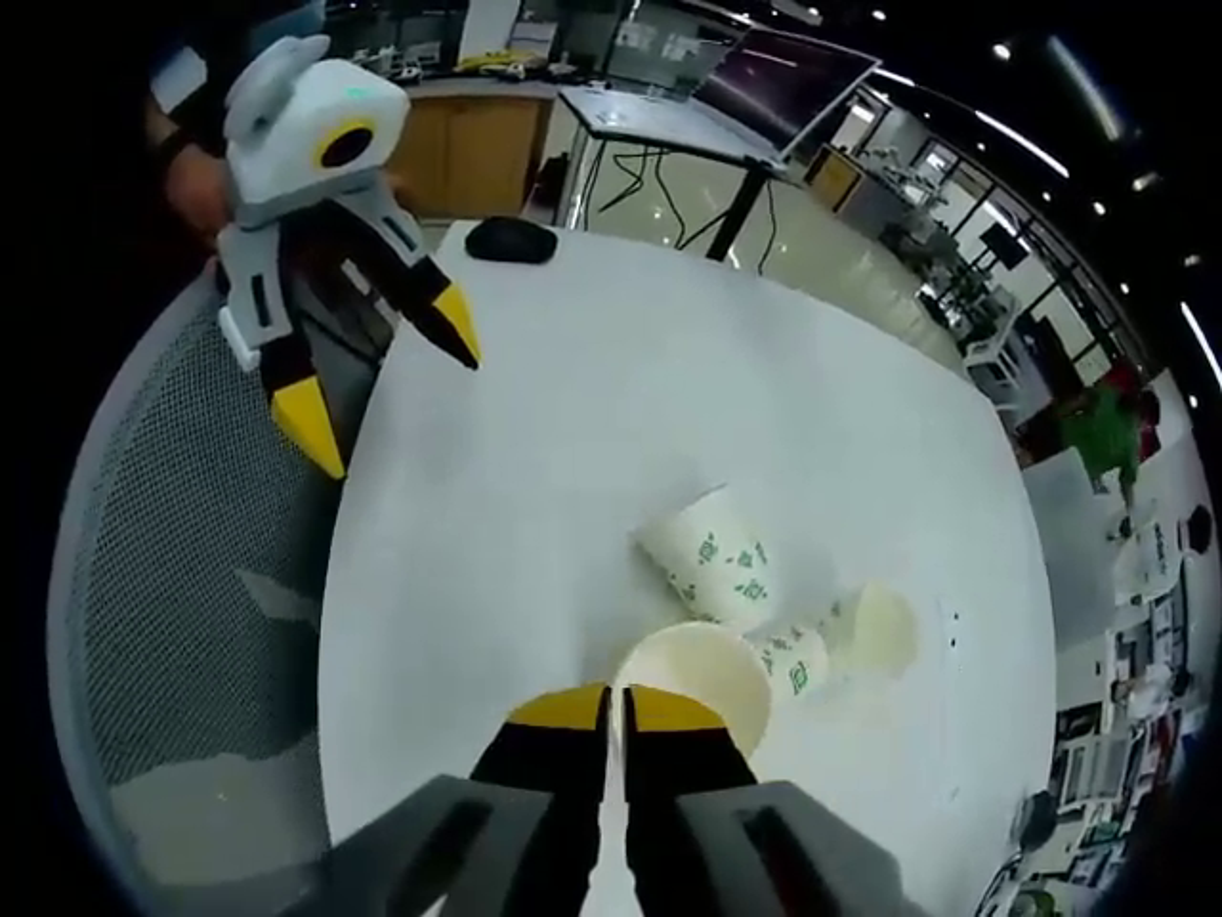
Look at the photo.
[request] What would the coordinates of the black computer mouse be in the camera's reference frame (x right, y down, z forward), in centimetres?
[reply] [-10.2, -25.7, 34.9]
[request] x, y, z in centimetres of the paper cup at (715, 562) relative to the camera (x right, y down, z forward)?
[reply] [5.6, 4.2, 21.4]
